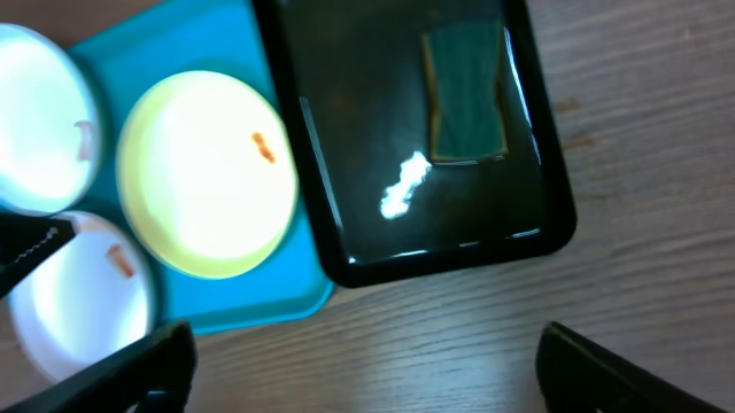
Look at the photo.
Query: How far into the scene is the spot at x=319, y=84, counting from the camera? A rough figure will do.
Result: It's about 12 inches away.
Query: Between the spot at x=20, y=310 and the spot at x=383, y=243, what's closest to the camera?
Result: The spot at x=383, y=243 is closest.
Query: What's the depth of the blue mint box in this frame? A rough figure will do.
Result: I can't find the blue mint box in this picture.
